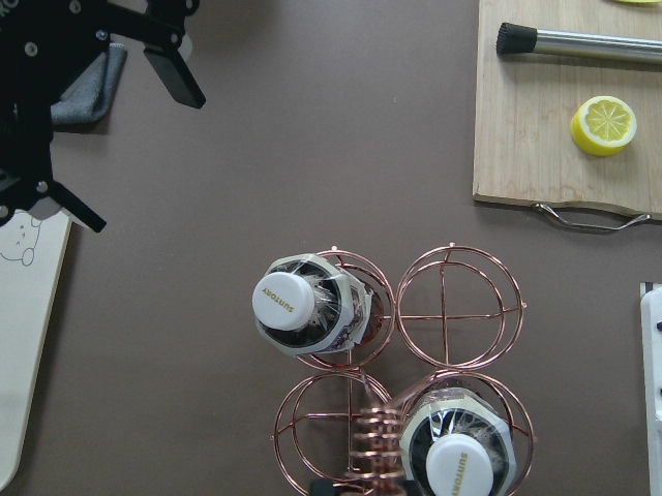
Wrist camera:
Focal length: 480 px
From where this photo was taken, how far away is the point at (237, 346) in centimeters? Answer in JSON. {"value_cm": 46.3}
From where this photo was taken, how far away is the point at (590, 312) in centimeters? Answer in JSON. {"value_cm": 46.6}
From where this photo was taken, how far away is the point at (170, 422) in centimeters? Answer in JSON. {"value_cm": 44.5}
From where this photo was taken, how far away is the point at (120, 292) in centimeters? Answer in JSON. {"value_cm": 47.9}
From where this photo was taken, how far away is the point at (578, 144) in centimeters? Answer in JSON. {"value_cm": 49.5}
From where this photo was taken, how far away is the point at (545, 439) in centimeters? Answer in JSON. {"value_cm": 43.6}
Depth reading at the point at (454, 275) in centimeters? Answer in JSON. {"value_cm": 47.9}
